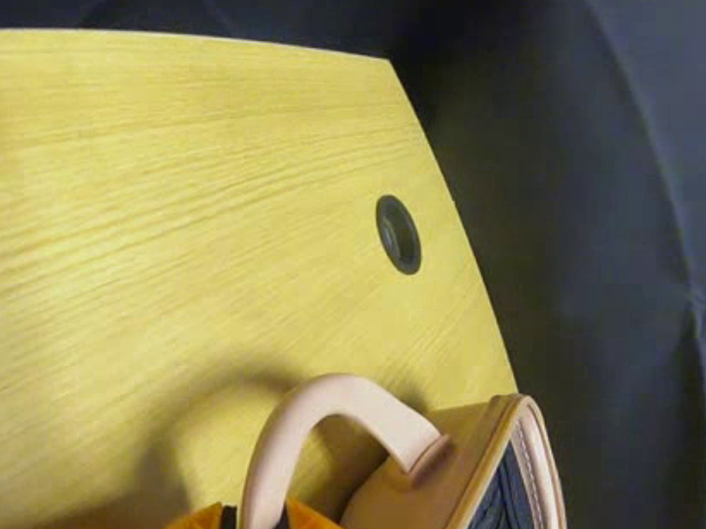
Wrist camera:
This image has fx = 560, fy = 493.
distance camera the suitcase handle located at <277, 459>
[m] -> That's 0.135 metres.
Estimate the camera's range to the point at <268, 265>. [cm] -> The point at <268, 265> sits about 21.5 centimetres away.
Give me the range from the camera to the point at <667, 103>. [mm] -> Looks like 353 millimetres.
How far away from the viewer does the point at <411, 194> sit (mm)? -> Roughly 363 millimetres from the viewpoint.
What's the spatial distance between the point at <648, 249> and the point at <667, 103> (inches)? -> I get 5.1 inches.
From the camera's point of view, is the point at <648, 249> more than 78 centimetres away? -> No
